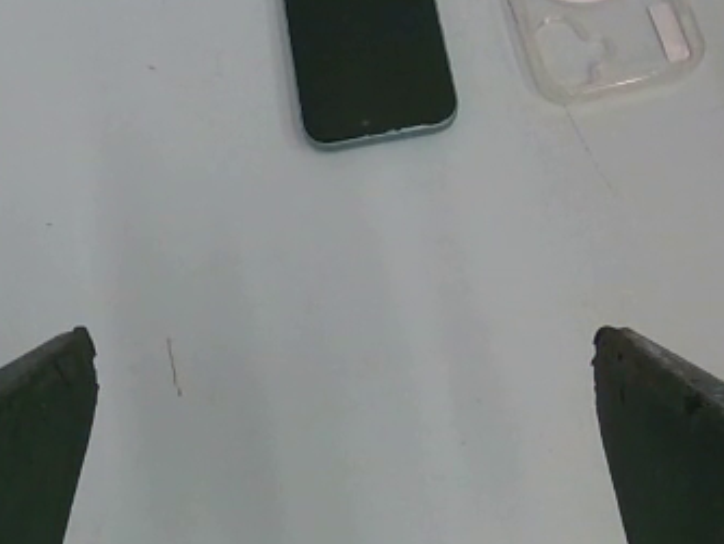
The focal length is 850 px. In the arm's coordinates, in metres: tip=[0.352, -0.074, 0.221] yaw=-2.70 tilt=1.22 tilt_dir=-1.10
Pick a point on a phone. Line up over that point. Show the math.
Phone: pixel (371, 59)
Going straight down, the gripper lands at: (402, 465)
Error right in the image ≈ -0.009 m
Error up in the image ≈ 0.180 m
Image right, in the arm's axes = (cos(yaw), sin(yaw)) = (cos(-2.70), sin(-2.70)) = (-0.904, -0.427)
Image up, in the arm's axes = (-sin(yaw), cos(yaw)) = (0.427, -0.904)
Move = error right × image right + error up × image up = -0.009 × (-0.904, -0.427) + 0.180 × (0.427, -0.904) = (0.085, -0.159) m
New position = tip + move = (0.352, -0.074) + (0.085, -0.159) = (0.437, -0.233) m
Distance to move = √(0.085² + (-0.159)²) = 0.180 m
Lined up to begin with (within 0.02 m)? 0.180 ≥ 0.02, so no
